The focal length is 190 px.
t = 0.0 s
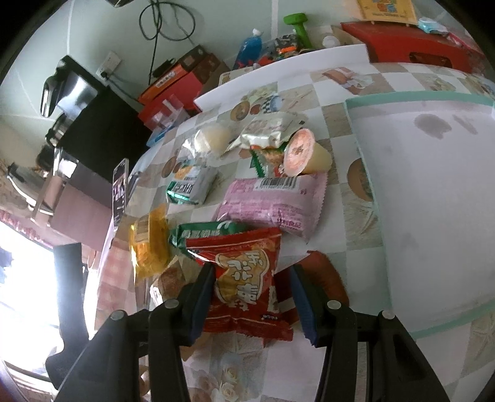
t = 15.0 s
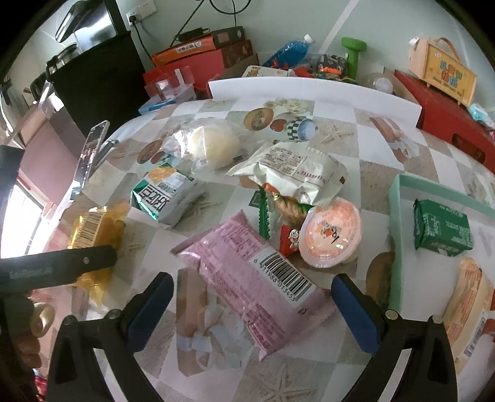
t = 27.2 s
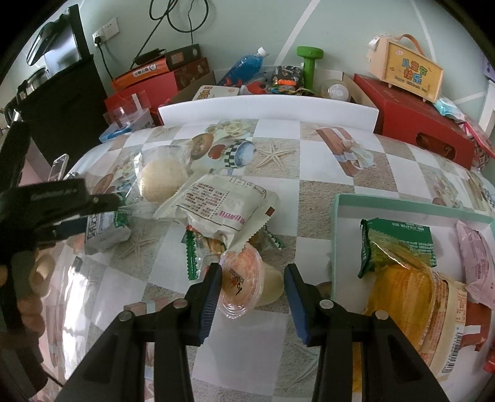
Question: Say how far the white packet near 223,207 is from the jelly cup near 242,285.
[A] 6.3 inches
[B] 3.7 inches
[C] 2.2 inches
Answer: C

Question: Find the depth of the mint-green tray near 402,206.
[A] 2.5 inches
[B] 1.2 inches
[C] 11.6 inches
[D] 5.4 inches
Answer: D

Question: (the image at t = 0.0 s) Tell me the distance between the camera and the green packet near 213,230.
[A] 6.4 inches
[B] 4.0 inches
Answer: A

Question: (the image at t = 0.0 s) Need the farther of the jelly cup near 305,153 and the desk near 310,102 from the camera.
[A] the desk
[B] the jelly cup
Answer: A

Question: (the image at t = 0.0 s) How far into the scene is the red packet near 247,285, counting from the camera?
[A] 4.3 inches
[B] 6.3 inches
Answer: A

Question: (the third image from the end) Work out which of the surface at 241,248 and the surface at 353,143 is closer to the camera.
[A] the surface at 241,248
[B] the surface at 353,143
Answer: A

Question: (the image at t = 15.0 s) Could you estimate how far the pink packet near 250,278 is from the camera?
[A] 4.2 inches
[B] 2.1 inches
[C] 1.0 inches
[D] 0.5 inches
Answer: A

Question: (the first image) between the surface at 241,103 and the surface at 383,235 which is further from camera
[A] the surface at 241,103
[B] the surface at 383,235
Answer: A

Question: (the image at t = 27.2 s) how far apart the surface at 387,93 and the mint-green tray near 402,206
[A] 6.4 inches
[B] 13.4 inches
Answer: B

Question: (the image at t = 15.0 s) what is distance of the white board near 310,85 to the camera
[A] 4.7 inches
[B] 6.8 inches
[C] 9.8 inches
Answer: C

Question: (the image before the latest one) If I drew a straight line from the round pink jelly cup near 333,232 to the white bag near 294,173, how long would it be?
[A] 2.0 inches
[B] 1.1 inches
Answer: A

